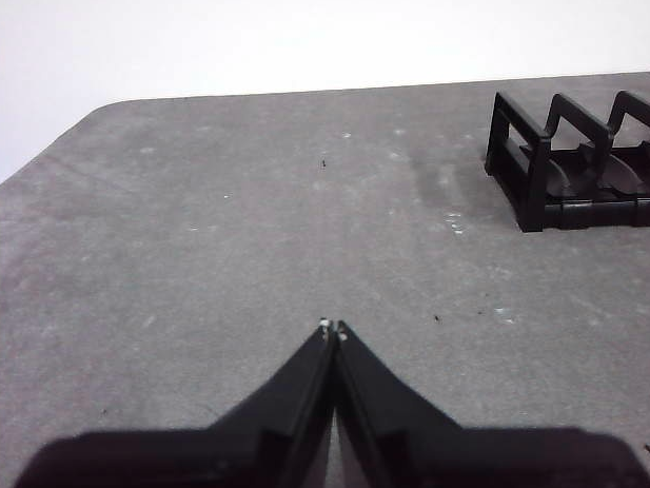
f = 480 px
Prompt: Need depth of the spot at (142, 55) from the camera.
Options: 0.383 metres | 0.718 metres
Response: 0.718 metres

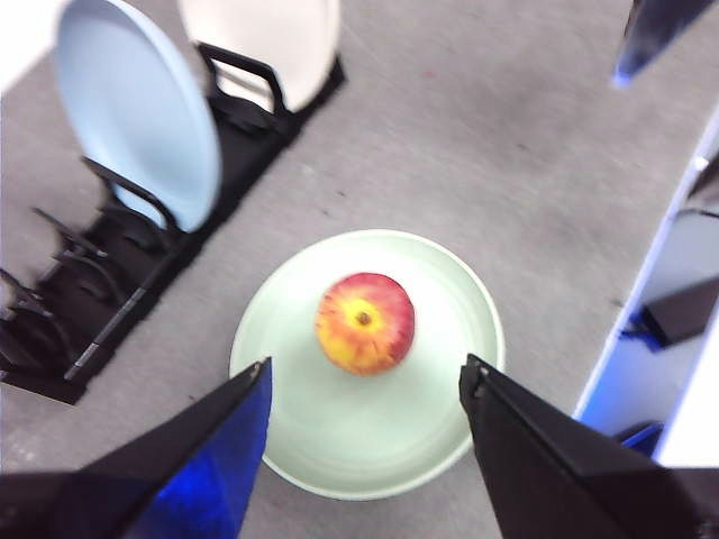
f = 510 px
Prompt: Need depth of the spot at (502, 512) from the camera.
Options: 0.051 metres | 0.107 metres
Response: 0.107 metres

